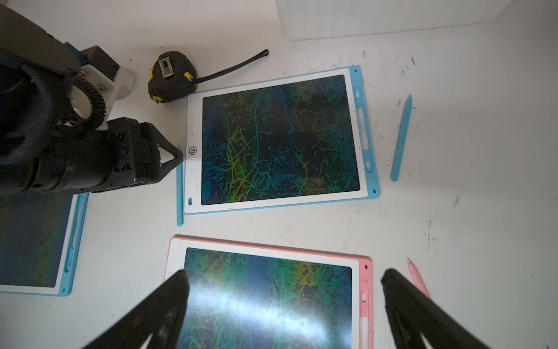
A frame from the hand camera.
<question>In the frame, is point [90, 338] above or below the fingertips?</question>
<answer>below</answer>
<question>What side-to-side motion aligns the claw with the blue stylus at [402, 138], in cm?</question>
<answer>16.4 centimetres right</answer>
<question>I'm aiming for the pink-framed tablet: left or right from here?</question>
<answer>left</answer>
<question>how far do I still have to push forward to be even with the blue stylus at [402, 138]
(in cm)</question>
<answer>19.7 centimetres</answer>
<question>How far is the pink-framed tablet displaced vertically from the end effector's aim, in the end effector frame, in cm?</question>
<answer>16.0 centimetres down</answer>
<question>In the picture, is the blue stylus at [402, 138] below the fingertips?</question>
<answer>no</answer>
